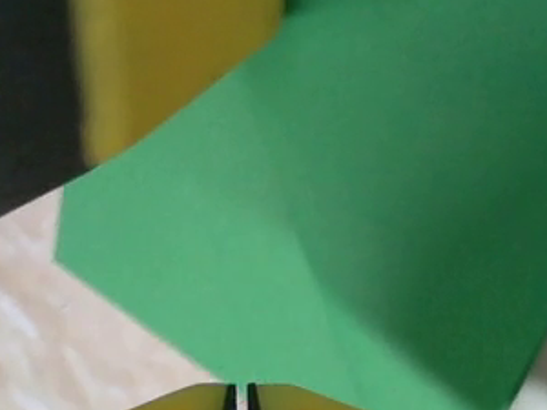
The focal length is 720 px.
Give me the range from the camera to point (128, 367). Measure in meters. 0.155
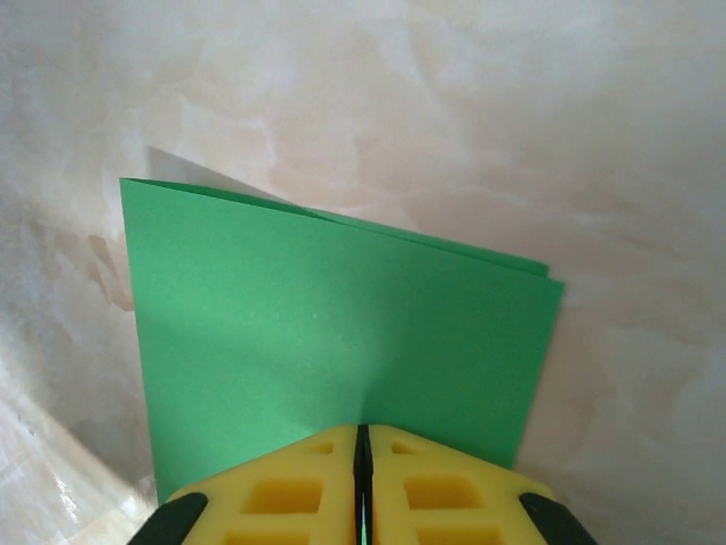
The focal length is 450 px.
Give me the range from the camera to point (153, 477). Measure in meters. 0.148
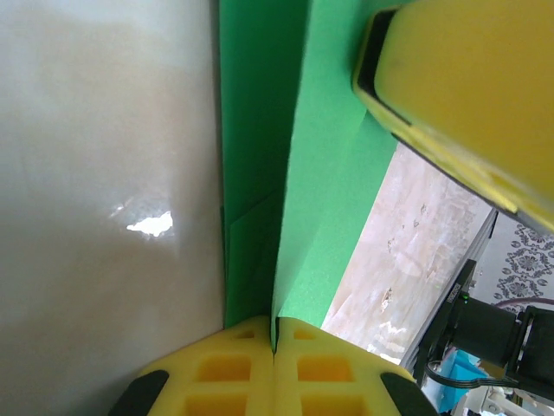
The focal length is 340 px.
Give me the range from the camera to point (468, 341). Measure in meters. 0.376
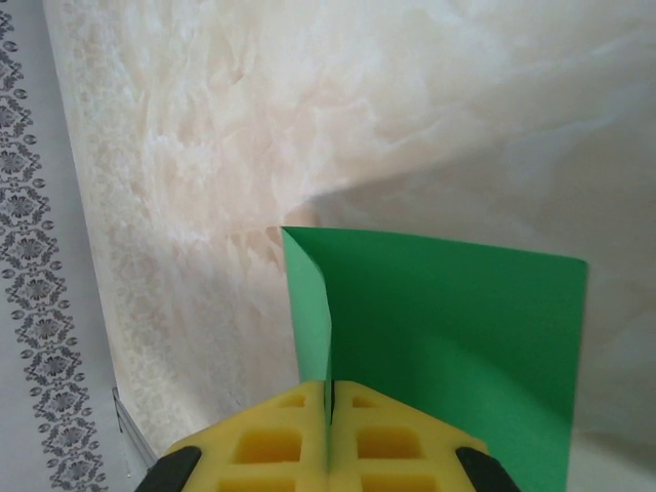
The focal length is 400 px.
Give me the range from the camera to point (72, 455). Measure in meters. 0.621
